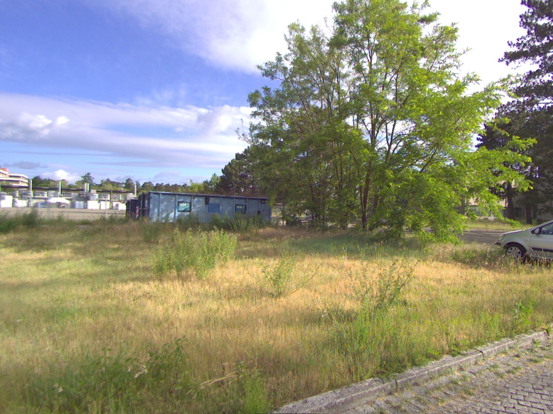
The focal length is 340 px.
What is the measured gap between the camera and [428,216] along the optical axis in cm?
1158

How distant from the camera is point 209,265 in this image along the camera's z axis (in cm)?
686

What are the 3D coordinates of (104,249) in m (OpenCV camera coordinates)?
(-4.56, 1.10, 9.29)

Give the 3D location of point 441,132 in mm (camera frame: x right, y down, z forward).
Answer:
(4749, -2072, 9591)

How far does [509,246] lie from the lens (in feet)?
32.5

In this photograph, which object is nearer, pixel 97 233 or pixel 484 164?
pixel 484 164

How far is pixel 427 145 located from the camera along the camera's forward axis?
1208 cm

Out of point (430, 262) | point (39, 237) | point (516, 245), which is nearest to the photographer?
point (430, 262)

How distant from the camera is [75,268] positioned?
25.2 ft

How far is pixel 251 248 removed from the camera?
35.4ft

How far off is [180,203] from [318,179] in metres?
6.98

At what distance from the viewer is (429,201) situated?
10.2m

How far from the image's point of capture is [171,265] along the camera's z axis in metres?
6.89

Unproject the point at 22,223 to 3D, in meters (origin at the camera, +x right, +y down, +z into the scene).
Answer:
(-9.23, 0.58, 12.87)

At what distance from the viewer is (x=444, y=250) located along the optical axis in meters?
9.94

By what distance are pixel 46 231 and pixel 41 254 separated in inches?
164

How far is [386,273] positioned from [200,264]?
4.04 meters

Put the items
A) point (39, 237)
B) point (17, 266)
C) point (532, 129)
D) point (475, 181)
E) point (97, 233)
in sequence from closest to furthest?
point (17, 266)
point (475, 181)
point (39, 237)
point (97, 233)
point (532, 129)

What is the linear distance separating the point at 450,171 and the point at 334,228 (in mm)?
5082

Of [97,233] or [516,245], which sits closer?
[516,245]

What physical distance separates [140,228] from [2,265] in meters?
3.94

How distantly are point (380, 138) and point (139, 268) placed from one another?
36.6ft

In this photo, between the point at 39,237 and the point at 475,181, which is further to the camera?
the point at 39,237
